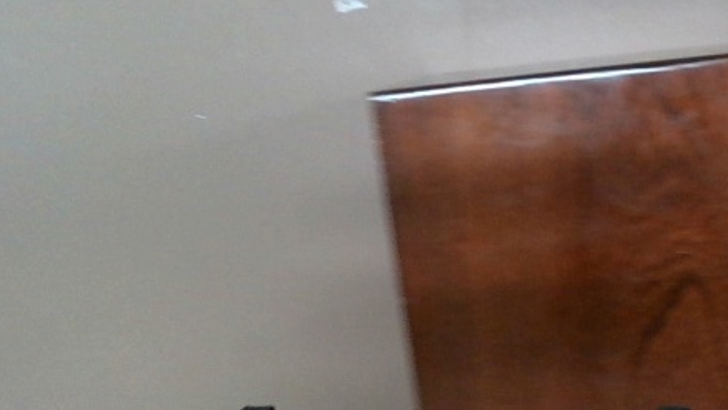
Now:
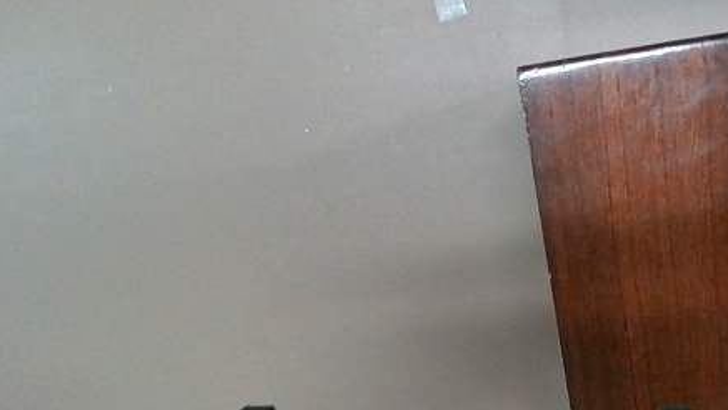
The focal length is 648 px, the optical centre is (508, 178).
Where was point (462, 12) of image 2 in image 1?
[360, 4]
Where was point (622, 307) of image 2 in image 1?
[471, 333]
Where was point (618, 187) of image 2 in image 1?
[470, 218]
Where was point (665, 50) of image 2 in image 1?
[520, 83]
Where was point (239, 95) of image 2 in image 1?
[129, 77]
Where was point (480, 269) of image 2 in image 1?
[375, 263]
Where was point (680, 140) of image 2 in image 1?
[532, 175]
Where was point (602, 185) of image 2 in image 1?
[453, 216]
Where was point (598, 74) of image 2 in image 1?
[452, 104]
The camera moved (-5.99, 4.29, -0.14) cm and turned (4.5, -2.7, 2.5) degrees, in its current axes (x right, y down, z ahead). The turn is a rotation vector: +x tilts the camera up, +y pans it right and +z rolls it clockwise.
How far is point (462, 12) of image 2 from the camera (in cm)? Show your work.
Same point in image 1: (360, 4)
Lens distortion: small
Without the rotation = (360, 4) rotated by (-4.5, 2.7, -2.5) degrees = (388, 65)
Disparity in x = 388 - 462 = -74 px
Pixels from centre = 388 - 508 = -120 px
Depth = (focal length * move right - pixels from centre * move ahead) / disparity = (648 * (-5.99) - (-120) * (-0.14)) / (-74) = (-3881.52 - 16.8) / (-74) = -3898.32 / (-74) = 52.7 cm
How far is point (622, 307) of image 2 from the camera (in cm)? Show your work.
Same point in image 1: (471, 333)
Lens distortion: small
Without the rotation = (471, 333) rotated by (-4.5, 2.7, -2.5) degrees = (509, 389)
Disparity in x = 509 - 622 = -113 px
Pixels from centre = 509 - 508 = 1 px
Depth = (focal length * move right - pixels from centre * move ahead) / disparity = (648 * (-5.99) - 1 * (-0.14)) / (-113) = (-3881.52 - (-0.14)) / (-113) = -3881.38 / (-113) = 34.3 cm
